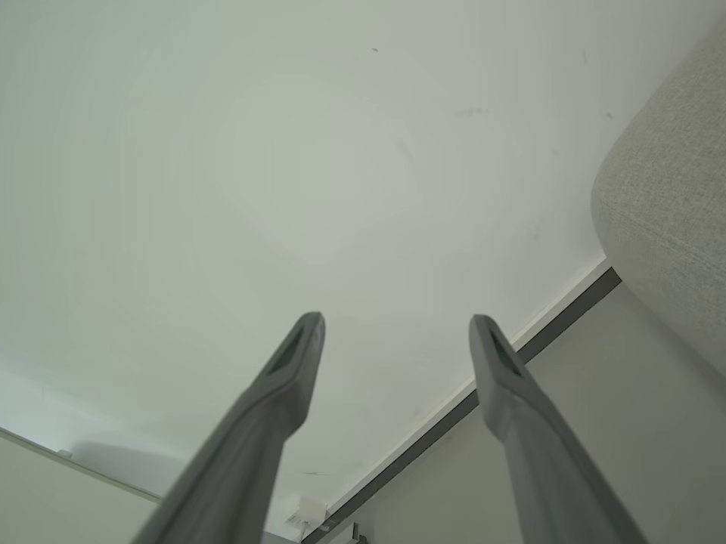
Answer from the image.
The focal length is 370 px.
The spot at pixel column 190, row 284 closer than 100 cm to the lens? Yes
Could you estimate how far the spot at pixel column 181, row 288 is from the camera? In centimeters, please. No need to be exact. 70 cm
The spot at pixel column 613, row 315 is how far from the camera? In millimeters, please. 587 mm
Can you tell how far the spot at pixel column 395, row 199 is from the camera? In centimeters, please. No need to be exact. 59 cm
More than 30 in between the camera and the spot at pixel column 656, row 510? No
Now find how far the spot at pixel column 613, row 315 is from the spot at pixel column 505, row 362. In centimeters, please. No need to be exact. 64 cm
